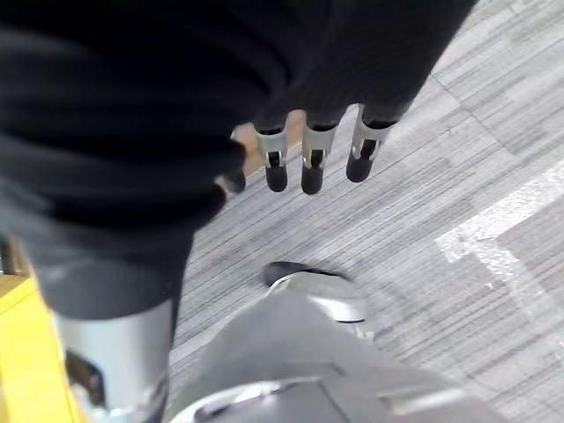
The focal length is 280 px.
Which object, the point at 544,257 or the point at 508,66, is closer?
the point at 544,257

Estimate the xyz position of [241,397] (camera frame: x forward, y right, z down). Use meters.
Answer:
(0.092, -0.009, 0.056)

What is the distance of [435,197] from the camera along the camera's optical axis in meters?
0.550

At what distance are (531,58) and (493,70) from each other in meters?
0.072

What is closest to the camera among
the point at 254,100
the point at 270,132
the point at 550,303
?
the point at 254,100

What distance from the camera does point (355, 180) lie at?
0.605 ft

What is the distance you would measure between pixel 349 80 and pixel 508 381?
0.602 metres

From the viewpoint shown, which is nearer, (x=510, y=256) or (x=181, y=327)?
(x=510, y=256)

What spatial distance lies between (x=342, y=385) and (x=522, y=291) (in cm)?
56.3

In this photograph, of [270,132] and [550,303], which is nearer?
[270,132]

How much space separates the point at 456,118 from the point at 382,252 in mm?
311

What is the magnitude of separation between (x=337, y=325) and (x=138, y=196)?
0.138 meters

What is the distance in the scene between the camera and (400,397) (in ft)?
0.284

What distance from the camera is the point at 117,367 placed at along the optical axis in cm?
7.8

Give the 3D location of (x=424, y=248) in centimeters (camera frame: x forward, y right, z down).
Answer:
(53.7, 29.8, 4.5)

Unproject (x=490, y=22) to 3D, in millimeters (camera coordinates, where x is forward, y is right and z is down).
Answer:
(583, 468, -429)

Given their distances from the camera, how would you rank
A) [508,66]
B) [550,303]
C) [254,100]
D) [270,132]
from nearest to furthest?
1. [254,100]
2. [270,132]
3. [550,303]
4. [508,66]

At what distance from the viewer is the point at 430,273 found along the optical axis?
1.719 feet

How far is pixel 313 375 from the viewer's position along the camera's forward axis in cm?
9.7

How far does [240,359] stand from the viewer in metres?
0.111

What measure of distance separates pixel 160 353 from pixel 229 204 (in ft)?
1.944

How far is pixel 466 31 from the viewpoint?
1.968 feet

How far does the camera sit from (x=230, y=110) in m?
0.064
